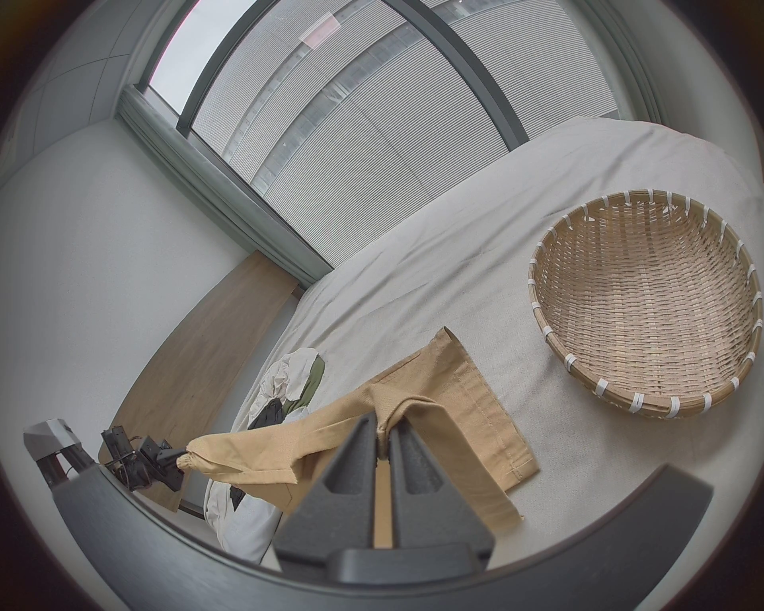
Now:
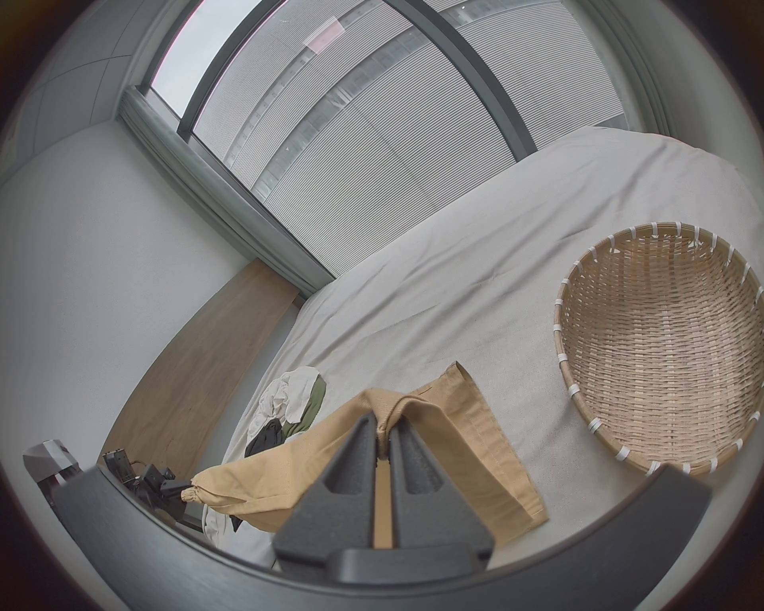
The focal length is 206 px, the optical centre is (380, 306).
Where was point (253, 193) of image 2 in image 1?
[252, 187]
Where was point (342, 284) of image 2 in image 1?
[341, 272]
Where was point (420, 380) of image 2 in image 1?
[412, 348]
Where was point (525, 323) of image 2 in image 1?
[509, 291]
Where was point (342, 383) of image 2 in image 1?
[340, 361]
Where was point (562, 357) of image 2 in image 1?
[535, 305]
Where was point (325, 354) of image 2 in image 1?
[324, 336]
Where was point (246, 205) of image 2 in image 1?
[245, 198]
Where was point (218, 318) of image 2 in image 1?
[219, 308]
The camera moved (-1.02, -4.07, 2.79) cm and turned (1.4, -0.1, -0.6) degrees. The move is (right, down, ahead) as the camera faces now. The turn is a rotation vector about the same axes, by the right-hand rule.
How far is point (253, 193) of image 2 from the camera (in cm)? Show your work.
Same point in image 1: (252, 187)
Lens distortion: too large to triangulate
Estimated depth: about 113.9 cm
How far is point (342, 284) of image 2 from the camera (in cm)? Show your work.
Same point in image 1: (341, 272)
Lens distortion: small
Without the rotation = (341, 272) rotated by (-1.4, 0.1, 0.6) degrees = (342, 277)
Disparity in y = 277 - 284 = -7 px, too small to triangulate
Estimated depth: about 110.0 cm
